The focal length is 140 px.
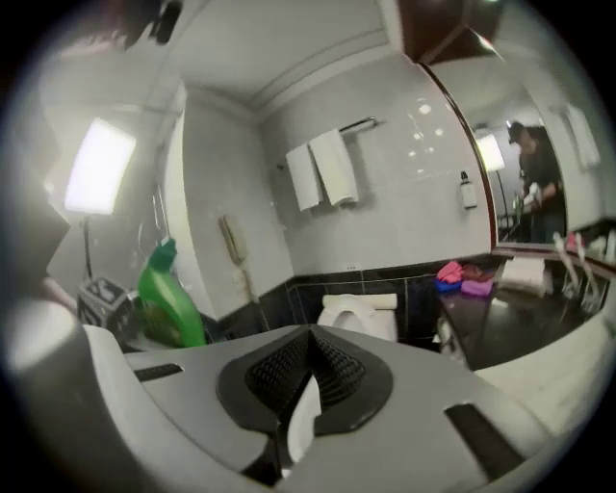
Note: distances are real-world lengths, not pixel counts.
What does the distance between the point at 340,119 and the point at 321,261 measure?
846mm

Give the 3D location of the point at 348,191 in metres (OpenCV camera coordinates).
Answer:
(0.181, -0.257, 0.635)

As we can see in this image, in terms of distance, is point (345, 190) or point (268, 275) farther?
point (268, 275)

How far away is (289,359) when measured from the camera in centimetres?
7.8

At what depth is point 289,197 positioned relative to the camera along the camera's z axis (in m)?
0.913

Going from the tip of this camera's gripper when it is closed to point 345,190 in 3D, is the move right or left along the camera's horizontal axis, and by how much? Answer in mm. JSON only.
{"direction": "right", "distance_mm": 170}

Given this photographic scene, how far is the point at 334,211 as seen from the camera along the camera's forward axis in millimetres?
792

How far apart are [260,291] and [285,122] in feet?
3.615

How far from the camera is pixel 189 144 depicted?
48.3 centimetres

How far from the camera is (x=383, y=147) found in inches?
23.87

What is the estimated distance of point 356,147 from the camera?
667 mm

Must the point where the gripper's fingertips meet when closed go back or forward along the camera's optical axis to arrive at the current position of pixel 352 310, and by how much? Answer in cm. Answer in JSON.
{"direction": "forward", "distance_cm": 49.0}

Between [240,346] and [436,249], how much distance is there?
2.732 ft

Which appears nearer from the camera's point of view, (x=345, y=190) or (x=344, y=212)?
(x=345, y=190)

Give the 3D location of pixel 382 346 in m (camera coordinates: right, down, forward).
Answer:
(0.042, 0.057, 0.070)

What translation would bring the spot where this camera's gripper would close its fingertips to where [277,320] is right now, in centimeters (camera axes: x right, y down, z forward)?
(-18.2, 38.1, 69.7)

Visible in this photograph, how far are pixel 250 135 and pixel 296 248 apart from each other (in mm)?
879

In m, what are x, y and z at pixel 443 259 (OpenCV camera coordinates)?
(0.657, 0.062, 0.568)

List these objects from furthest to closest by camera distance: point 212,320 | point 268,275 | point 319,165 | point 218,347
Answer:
point 268,275
point 319,165
point 212,320
point 218,347

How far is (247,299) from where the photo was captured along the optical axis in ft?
2.174

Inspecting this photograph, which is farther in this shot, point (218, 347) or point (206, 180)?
point (206, 180)

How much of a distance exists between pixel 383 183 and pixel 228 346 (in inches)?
31.60

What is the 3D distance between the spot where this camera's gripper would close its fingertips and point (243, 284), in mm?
643

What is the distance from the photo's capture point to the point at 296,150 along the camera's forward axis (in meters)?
0.741

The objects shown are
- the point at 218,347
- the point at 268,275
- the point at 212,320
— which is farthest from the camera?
the point at 268,275

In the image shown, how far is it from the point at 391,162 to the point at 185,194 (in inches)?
37.25

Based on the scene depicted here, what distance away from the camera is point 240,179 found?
0.737 meters
